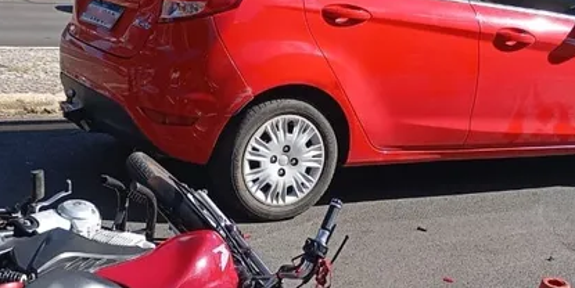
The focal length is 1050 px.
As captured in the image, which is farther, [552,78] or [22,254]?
[552,78]

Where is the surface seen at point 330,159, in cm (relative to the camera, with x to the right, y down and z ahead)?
(23, 8, 563)

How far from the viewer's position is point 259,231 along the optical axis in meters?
5.42

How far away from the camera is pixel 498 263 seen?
210 inches

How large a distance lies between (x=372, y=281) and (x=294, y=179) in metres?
0.86

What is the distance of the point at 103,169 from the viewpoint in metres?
6.36

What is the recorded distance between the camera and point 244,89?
522 cm

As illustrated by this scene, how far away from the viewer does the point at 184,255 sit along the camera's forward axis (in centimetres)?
377

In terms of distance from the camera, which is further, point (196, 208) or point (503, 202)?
point (503, 202)

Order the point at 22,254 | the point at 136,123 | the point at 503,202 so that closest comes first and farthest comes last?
the point at 22,254 < the point at 136,123 < the point at 503,202

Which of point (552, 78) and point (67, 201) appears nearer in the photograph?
point (67, 201)

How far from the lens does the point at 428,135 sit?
5.87 meters

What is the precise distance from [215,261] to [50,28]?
11553 millimetres

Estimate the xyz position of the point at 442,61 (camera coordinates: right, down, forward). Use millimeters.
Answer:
(838, -447, 5733)

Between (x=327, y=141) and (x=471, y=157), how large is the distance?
3.46ft

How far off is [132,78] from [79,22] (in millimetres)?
698

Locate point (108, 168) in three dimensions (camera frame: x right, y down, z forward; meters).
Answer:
(-1.09, 0.15, 6.38)

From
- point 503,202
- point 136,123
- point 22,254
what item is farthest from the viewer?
point 503,202

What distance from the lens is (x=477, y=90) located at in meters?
5.89

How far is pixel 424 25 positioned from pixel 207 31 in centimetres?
123

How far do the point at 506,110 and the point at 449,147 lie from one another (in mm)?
391

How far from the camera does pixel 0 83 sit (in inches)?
318

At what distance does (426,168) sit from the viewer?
6943mm
